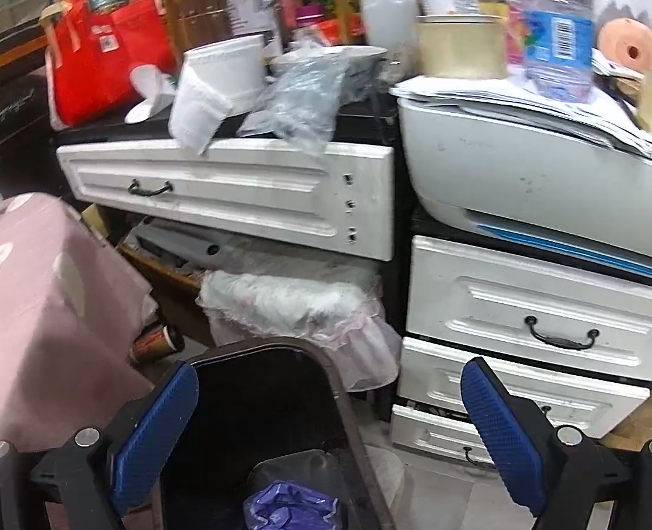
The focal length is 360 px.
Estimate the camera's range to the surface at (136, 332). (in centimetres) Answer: about 40.5 centimetres
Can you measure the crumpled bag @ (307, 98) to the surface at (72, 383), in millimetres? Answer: about 325 millimetres
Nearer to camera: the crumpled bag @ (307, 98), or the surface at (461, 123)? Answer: the surface at (461, 123)
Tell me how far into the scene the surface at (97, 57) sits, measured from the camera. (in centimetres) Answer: about 46.9 centimetres
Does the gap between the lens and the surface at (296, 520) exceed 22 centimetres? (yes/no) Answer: yes
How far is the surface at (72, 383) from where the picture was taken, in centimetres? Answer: about 23.2 centimetres
